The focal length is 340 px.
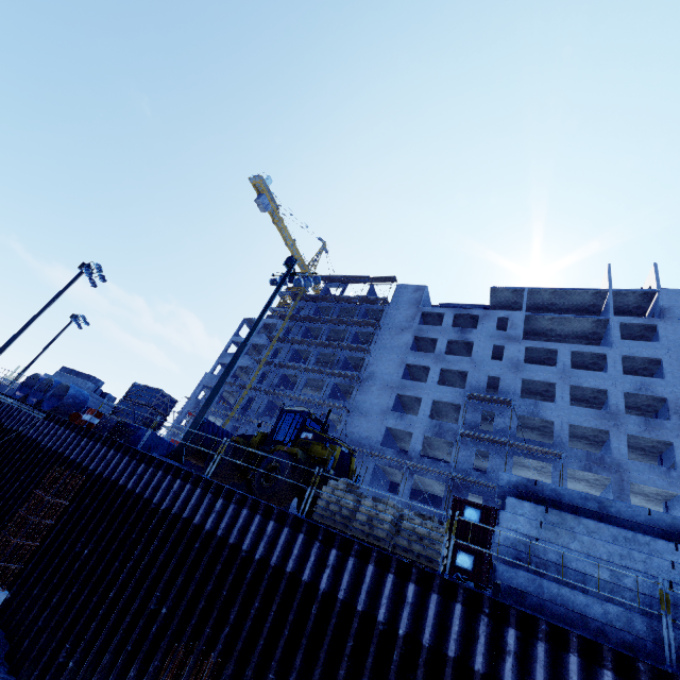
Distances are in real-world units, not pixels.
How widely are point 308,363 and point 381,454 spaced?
16481mm

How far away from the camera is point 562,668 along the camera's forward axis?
243 inches

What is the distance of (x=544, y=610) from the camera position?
23.4 ft

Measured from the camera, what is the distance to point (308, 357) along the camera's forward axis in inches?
1938

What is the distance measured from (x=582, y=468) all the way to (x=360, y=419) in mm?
20058

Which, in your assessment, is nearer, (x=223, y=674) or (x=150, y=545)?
(x=223, y=674)

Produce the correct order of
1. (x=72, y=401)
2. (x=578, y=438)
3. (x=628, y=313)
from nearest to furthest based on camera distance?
(x=72, y=401), (x=578, y=438), (x=628, y=313)

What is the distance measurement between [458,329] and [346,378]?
568 inches

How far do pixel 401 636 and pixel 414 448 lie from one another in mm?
27278

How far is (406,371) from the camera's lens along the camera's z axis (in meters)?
41.5

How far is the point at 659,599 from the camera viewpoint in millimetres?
6715

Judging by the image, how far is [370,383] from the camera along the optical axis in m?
39.7

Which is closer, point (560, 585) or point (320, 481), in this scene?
point (560, 585)

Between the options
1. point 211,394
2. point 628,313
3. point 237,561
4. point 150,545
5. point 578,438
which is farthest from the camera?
point 628,313

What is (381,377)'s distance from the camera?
1559 inches

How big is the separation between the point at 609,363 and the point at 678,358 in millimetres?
5147

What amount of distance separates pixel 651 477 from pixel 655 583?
26.5 m

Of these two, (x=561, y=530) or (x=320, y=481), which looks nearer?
(x=561, y=530)

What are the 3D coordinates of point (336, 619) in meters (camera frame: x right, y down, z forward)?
(-0.08, 6.32, 7.68)

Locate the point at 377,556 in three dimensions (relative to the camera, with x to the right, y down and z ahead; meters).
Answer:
(0.91, 5.20, 8.17)

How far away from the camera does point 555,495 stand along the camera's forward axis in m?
8.78

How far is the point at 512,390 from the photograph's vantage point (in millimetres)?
33594

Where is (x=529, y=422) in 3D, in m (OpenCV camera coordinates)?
(18.63, 8.09, 33.41)
